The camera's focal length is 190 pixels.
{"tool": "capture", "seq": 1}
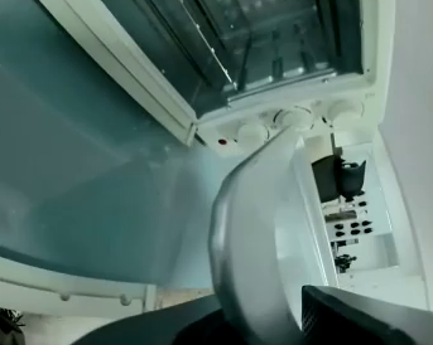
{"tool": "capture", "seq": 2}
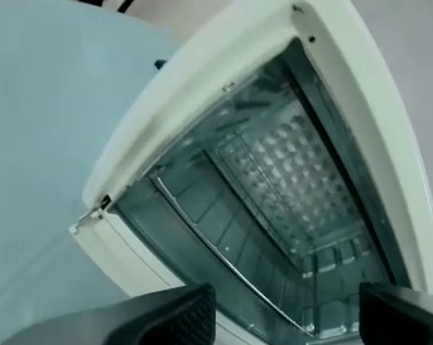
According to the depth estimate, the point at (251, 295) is 11 in from the camera.
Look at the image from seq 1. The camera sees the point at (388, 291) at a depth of 66 in.
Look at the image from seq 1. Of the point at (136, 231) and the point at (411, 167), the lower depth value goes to the point at (136, 231).
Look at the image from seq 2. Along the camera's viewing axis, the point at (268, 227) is 15 in out.
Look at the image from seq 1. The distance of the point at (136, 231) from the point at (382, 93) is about 12 in.
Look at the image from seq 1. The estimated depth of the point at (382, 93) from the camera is 6 in.
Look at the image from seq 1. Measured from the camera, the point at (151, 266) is 8 in away.
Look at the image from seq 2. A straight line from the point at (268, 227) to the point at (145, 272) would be 11 in long.
